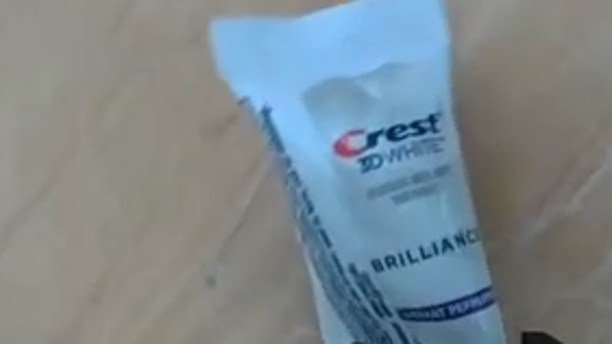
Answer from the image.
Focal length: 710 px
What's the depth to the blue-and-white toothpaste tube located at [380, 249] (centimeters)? 9.8cm
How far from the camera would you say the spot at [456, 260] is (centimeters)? 9.7cm
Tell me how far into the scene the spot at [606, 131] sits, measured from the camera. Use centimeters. 11.3cm
